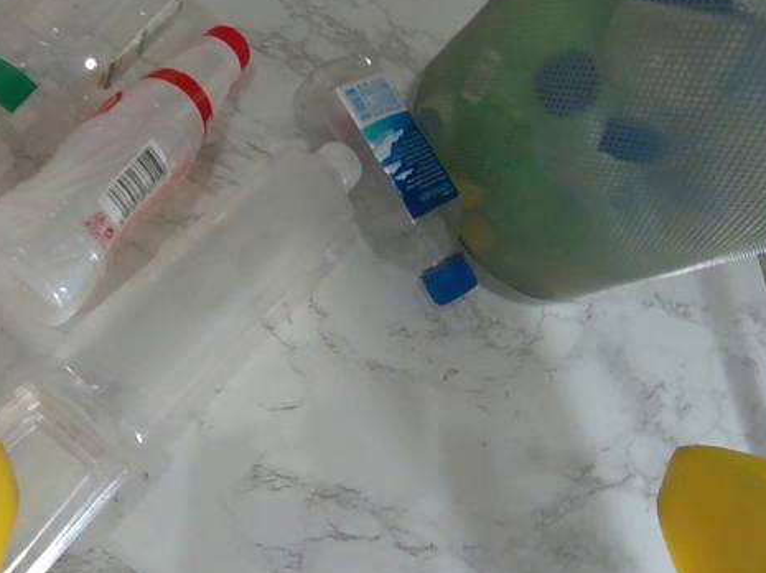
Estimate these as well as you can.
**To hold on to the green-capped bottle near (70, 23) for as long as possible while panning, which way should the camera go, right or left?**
left

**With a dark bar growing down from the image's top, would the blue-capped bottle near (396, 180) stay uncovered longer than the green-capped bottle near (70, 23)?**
yes

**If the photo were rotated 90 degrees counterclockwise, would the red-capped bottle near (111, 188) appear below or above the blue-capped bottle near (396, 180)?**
below

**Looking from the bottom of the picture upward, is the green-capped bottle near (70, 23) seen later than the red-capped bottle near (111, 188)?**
yes

